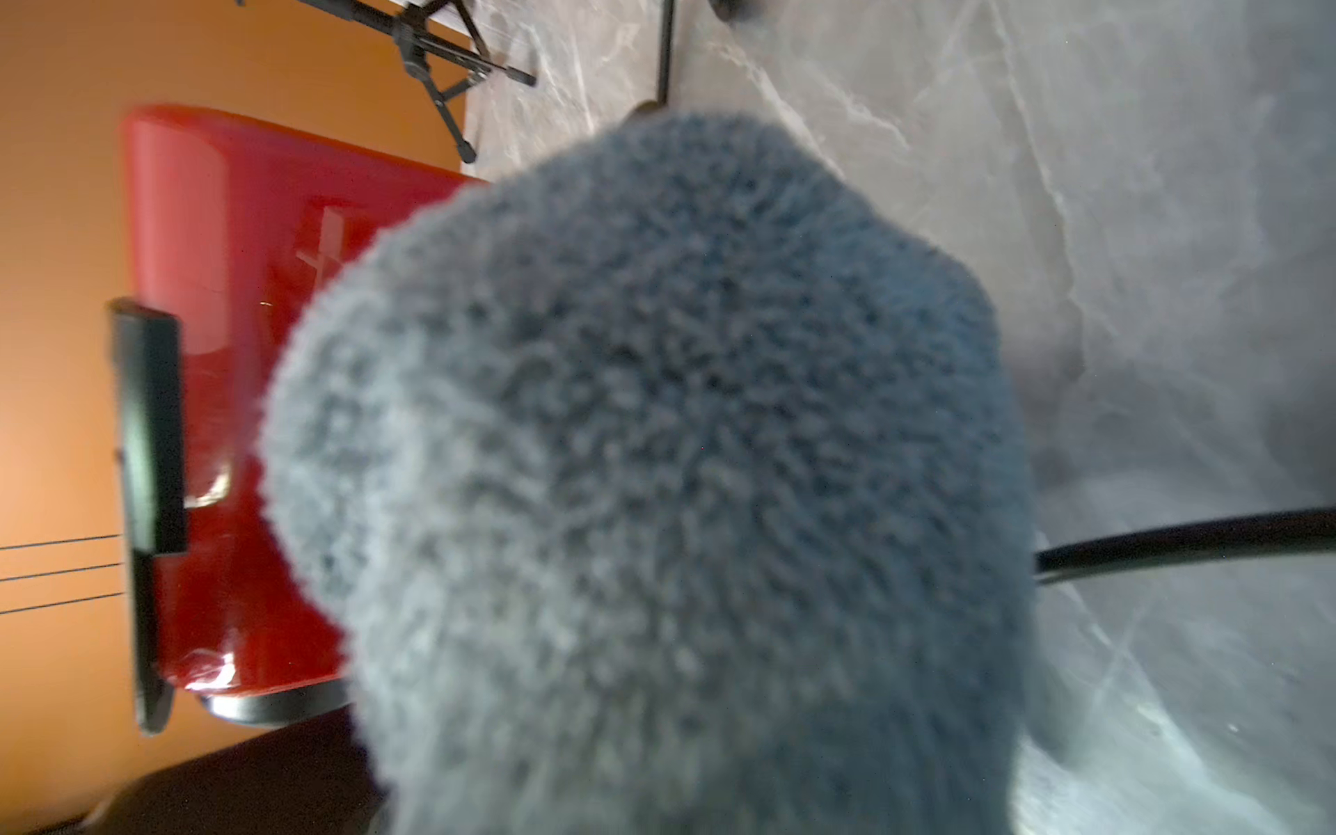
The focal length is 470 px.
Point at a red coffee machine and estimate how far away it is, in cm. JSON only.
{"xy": [257, 204], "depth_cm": 14.4}
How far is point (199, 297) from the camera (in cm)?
14.4
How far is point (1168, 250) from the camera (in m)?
0.11
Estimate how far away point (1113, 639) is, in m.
0.11
